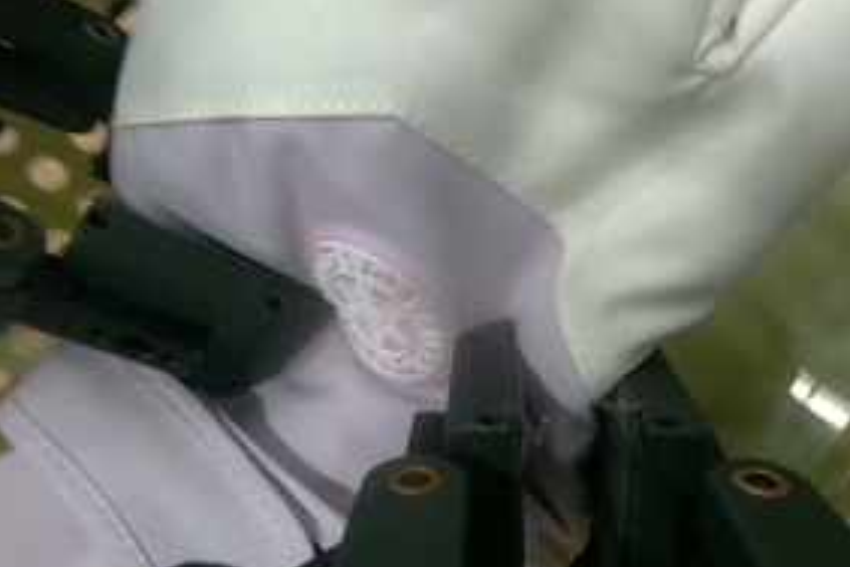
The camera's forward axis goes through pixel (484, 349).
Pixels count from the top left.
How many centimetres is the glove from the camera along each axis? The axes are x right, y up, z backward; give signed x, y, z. (-0.4, 2.0, -8.0)
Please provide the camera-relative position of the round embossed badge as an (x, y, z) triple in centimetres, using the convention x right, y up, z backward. (-1.5, 0.6, -9.2)
